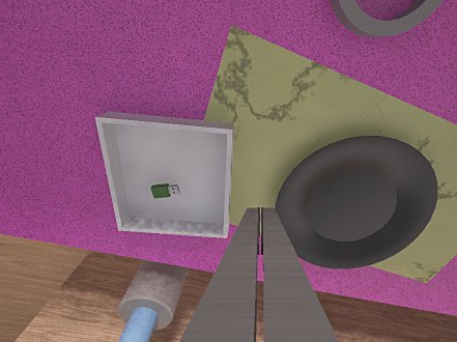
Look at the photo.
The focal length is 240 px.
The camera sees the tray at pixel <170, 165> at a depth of 0.295 meters.
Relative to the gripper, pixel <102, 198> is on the left.
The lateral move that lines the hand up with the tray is 0.111 meters to the left.
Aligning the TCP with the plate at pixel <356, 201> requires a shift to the right.
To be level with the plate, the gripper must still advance 0.146 meters.
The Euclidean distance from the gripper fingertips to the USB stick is 0.193 meters.
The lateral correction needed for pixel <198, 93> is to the left.
